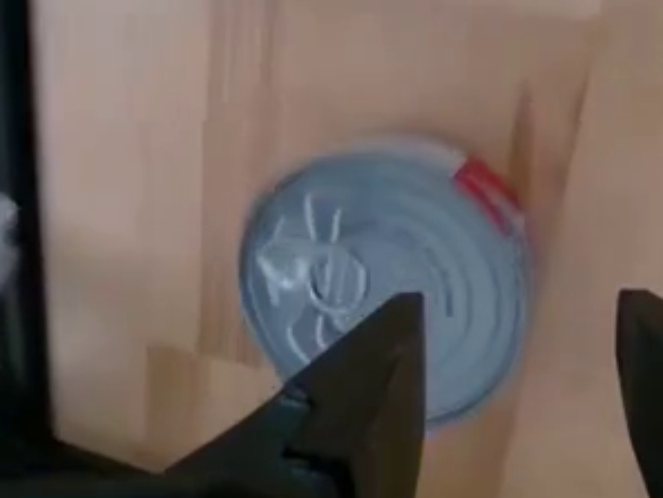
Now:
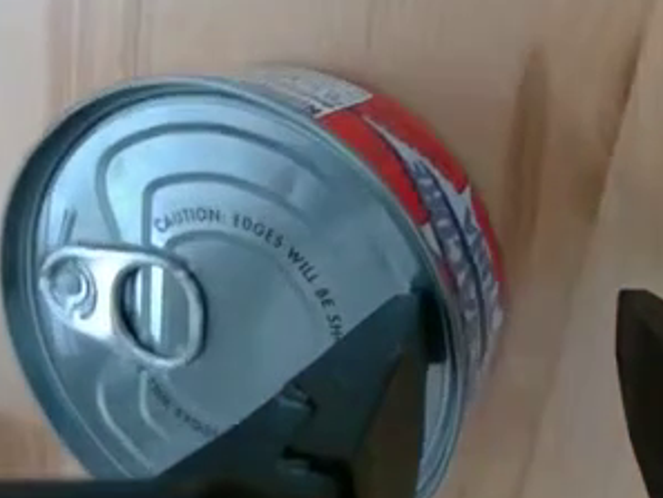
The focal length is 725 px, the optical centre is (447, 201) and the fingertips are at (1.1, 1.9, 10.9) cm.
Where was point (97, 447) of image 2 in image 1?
[279, 358]
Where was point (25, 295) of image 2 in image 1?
[249, 267]
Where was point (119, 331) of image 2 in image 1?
[309, 290]
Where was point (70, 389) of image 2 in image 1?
[268, 324]
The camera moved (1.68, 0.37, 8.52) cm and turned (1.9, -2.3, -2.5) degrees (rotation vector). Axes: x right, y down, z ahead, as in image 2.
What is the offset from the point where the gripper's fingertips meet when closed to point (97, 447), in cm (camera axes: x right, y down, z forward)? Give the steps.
In image 1: (279, 358)
Lens distortion: small
With the camera's turn undone = (279, 358) rotated by (-1.9, 2.3, 2.5) degrees = (301, 375)
Shift in x = 301 - 97 = 204 px
Pixels from centre = 301 - 447 = -146 px
Depth = (focal length * move right - pixels from centre * move ahead) / shift = (725 * 1.68 - (-146) * 8.52) / 204 = (1218 - (-1243.92)) / 204 = 2461.92 / 204 = 12.1 cm
Right of the camera = (x - centre x) * depth / focal length = (97 - 447) * 12.1 / 725 = -5.8 cm
Down from the camera = (y - centre y) * depth / focal length = (447 - 201) * 12.1 / 725 = 4.1 cm
From the fingertips = (right, down, depth) - fingertips = (-5.8, 4.1, 12.1) - (1.1, 1.9, 10.9) = (-6.9, 2.2, 1.2) cm
Between the fingers? no
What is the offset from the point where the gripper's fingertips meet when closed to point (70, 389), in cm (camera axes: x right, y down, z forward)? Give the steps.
In image 1: (268, 324)
Lens distortion: small
With the camera's turn undone = (268, 324) rotated by (-1.9, 2.3, 2.5) degrees = (292, 340)
Shift in x = 292 - 70 = 222 px
Pixels from centre = 292 - 447 = -155 px
Depth = (focal length * move right - pixels from centre * move ahead) / shift = (725 * 1.68 - (-155) * 8.52) / 222 = (1218 - (-1320.6)) / 222 = 2538.6 / 222 = 11.4 cm
Right of the camera = (x - centre x) * depth / focal length = (70 - 447) * 11.4 / 725 = -5.9 cm
Down from the camera = (y - centre y) * depth / focal length = (389 - 201) * 11.4 / 725 = 3.0 cm
From the fingertips = (right, down, depth) - fingertips = (-5.9, 3.0, 11.4) - (1.1, 1.9, 10.9) = (-7.0, 1.1, 0.5) cm
Between the fingers? no
